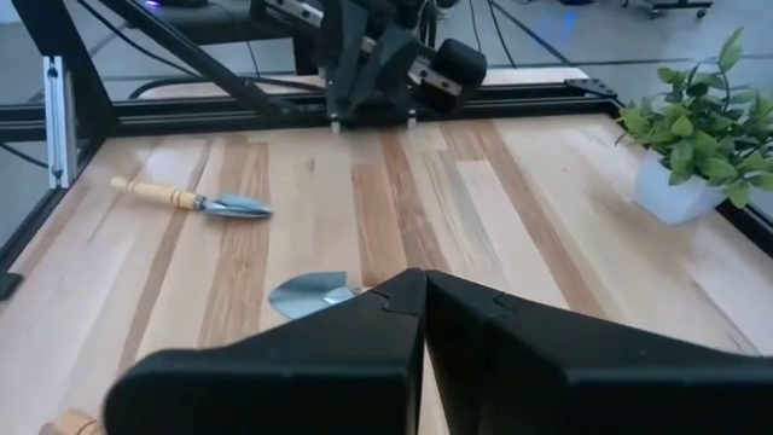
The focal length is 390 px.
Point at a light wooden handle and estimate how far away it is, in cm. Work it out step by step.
Location: (162, 193)
Edges: (111, 181), (197, 202)
Size in pixels = sqrt((197 - 111)**2 + (202 - 181)**2) = 89 px
True size ~ 9.7 cm
Distance from the camera = focal length * true size / size in pixels = 390 * 9.7 / 89 = 42.5 cm
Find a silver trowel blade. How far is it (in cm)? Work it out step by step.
Location: (307, 294)
Edges: (274, 306), (346, 278)
Size in pixels = sqrt((346 - 274)**2 + (306 - 278)**2) = 77 px
True size ~ 6.5 cm
Distance from the camera = focal length * true size / size in pixels = 390 * 6.5 / 77 = 32.9 cm
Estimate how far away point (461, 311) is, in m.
0.077
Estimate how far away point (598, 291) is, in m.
0.351
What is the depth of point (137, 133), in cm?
52.5
